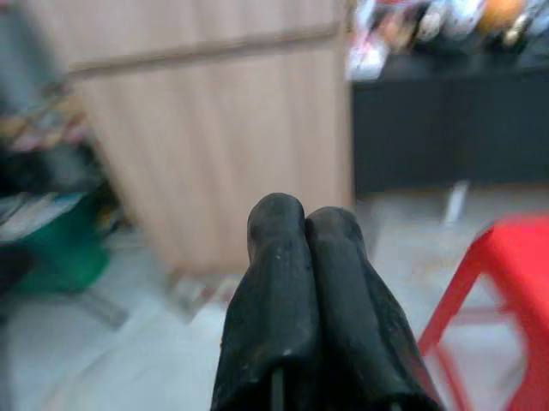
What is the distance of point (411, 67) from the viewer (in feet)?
2.782

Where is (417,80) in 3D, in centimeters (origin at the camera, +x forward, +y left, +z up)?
(82.1, -33.7, 30.0)

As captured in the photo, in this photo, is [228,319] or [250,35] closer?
[228,319]

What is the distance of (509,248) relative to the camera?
503 mm

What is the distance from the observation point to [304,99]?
69.6 centimetres

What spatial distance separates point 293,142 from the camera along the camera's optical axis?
2.495ft

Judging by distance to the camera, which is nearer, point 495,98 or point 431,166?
point 495,98

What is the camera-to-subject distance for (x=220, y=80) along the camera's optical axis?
685 mm

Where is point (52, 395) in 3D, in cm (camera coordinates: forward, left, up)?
(87.7, 57.8, -48.9)

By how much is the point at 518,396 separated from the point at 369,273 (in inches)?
21.39

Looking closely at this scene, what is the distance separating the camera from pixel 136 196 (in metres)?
0.895

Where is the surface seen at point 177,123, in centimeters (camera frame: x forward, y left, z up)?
(75.8, 22.0, 18.1)

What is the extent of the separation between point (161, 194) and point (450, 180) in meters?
0.800

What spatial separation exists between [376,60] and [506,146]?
42.6 centimetres

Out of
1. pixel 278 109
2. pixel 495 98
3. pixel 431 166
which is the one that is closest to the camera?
pixel 278 109

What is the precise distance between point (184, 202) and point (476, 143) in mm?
783

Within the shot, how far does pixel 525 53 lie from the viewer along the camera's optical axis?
824 mm

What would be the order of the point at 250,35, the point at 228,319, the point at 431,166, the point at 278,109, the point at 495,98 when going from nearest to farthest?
1. the point at 228,319
2. the point at 250,35
3. the point at 278,109
4. the point at 495,98
5. the point at 431,166

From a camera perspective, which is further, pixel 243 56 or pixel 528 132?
pixel 528 132

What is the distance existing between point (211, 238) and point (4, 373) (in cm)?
68.0

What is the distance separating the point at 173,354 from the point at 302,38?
0.835 meters

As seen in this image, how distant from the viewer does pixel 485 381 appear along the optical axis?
749 mm

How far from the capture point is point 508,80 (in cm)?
81.2
